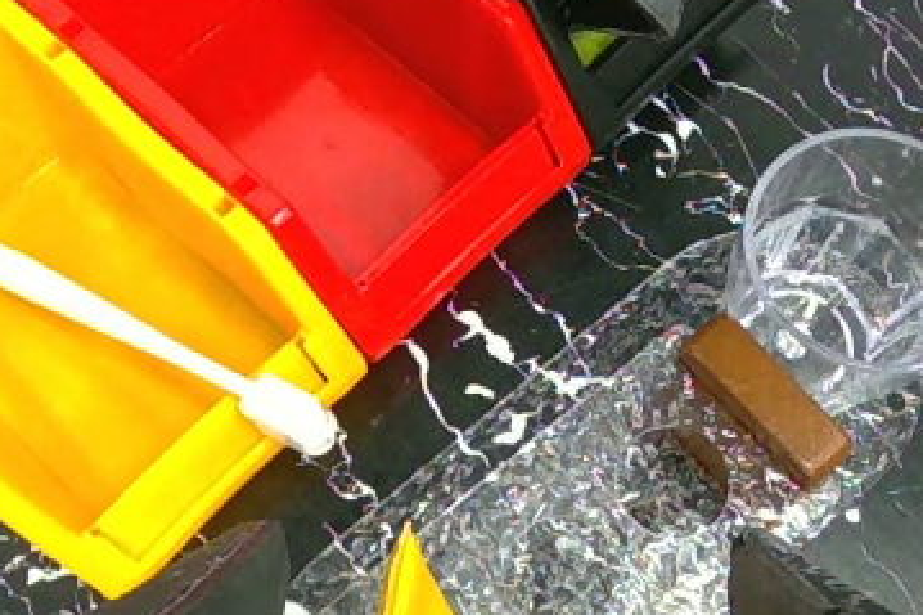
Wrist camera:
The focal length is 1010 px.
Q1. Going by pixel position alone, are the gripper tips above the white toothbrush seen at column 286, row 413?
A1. no

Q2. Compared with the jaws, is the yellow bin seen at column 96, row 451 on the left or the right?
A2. left

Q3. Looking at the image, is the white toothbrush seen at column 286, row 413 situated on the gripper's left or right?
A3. left

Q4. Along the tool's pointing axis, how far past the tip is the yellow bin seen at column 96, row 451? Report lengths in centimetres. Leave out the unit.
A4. 15

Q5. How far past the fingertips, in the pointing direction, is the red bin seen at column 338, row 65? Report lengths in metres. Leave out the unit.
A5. 0.32

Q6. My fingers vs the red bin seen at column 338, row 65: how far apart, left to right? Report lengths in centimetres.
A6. left by 8

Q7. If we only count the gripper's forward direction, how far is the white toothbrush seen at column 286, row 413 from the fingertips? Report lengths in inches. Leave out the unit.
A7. 5

